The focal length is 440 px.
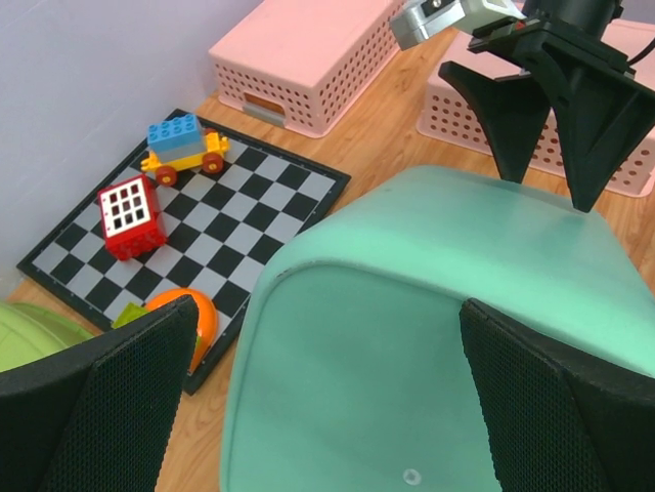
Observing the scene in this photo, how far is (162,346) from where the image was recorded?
0.394ft

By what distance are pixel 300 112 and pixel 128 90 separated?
9.27 inches

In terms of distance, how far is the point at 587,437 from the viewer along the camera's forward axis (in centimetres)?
7.6

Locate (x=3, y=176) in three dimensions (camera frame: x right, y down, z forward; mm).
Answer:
(-376, -80, 510)

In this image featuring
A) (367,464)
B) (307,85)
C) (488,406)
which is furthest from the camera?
(307,85)

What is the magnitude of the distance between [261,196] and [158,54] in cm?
26.1

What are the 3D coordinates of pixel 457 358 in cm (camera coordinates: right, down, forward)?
(4.7, 4.1, 16.0)

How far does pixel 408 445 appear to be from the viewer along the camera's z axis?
0.598 feet

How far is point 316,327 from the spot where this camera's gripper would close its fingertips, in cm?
3.1

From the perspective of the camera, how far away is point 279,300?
18.0cm

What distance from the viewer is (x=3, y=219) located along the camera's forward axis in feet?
1.733

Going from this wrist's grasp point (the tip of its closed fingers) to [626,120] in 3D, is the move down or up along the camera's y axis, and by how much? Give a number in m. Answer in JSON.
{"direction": "up", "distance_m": 0.098}

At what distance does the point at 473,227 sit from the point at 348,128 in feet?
1.524

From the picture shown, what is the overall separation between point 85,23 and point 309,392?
0.541 metres

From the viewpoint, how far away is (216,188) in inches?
22.96

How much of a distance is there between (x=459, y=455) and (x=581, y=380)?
113 millimetres

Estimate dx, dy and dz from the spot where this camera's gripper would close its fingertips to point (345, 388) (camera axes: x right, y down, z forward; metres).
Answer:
(0.007, 0.039, 0.034)

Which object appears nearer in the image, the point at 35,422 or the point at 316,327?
the point at 35,422

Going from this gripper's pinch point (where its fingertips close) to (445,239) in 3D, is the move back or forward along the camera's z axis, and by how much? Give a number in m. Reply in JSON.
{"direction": "forward", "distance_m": 0.024}

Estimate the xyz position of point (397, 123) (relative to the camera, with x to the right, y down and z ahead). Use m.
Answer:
(0.099, -0.172, 0.624)

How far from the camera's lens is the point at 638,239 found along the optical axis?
48.0cm

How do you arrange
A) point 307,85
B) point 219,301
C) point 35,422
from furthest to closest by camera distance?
point 307,85, point 219,301, point 35,422

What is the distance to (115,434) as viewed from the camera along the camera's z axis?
0.095 meters

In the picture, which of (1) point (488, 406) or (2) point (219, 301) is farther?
(2) point (219, 301)

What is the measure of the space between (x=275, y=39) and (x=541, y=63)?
46.7 centimetres

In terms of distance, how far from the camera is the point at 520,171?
1.214 ft

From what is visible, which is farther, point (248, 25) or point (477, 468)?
point (248, 25)
